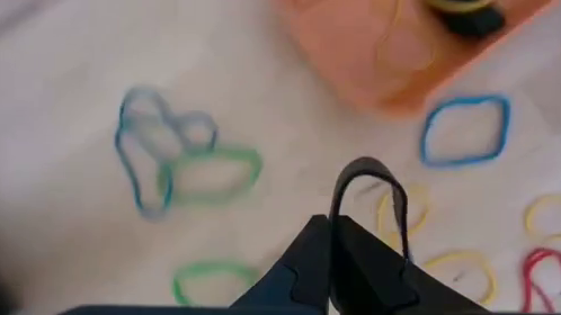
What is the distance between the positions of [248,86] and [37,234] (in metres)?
0.19

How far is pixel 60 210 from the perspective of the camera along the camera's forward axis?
26.6 centimetres

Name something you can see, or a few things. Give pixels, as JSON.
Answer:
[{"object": "black rubber band", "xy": [370, 181]}]

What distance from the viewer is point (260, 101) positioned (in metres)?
0.26

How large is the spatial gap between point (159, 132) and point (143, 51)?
2.31 inches

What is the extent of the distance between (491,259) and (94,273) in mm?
287

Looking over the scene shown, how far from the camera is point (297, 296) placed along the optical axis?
0.196 ft

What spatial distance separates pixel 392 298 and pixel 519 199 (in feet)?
0.80

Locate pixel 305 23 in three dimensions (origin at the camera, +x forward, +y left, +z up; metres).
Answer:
(0.252, -0.017, 0.092)

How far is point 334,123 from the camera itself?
25.6 cm

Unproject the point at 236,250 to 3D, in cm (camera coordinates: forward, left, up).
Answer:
(26.0, 3.2, -6.7)

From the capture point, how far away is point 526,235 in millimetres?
251

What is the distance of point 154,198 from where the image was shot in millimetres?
263

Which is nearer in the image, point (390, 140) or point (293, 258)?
point (293, 258)

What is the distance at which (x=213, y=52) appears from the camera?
10.23 inches

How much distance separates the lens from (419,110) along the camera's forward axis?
250 mm

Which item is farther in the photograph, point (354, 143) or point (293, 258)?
point (354, 143)
